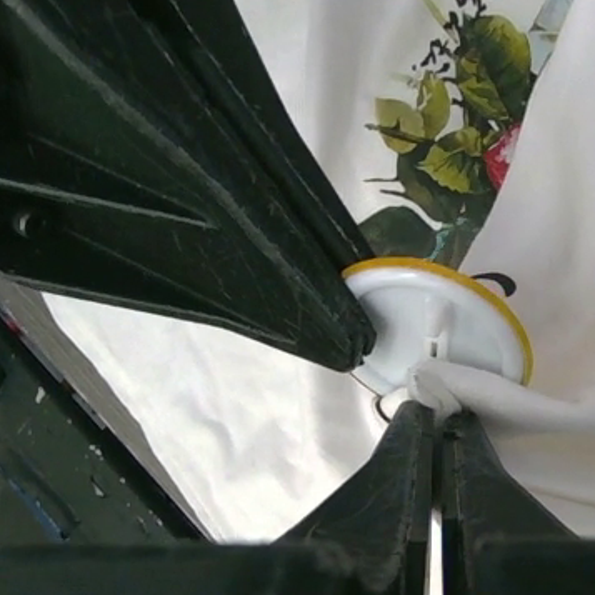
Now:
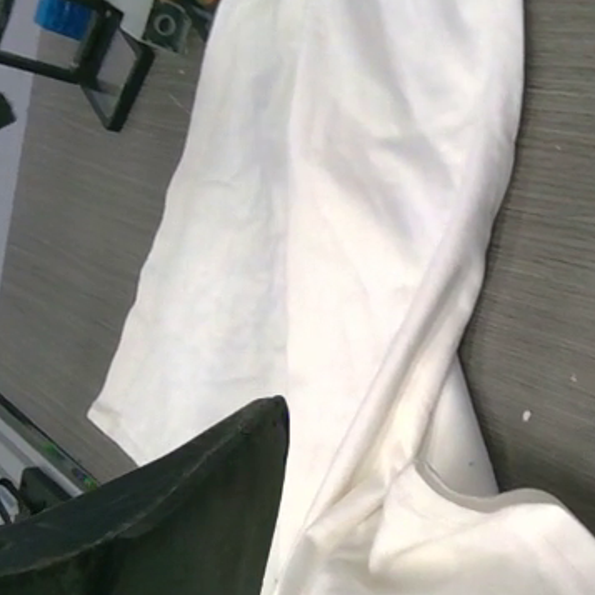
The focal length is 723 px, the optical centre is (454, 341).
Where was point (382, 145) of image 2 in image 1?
out of view
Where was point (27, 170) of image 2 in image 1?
out of view
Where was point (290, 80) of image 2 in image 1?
out of view
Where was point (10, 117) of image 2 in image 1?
out of view
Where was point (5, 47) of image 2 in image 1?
out of view
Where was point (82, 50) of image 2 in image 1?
out of view
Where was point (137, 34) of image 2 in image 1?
out of view
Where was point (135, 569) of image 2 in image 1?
on the gripper
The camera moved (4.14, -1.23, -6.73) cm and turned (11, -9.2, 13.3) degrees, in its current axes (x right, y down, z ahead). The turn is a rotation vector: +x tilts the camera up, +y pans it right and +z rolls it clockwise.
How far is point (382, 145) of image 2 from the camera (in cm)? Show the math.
Match in image 1: out of view, so can't triangulate
Estimated depth ≈ 37.0 cm
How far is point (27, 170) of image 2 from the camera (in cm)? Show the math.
Match in image 1: out of view, so can't triangulate
Estimated depth ≈ 65.3 cm
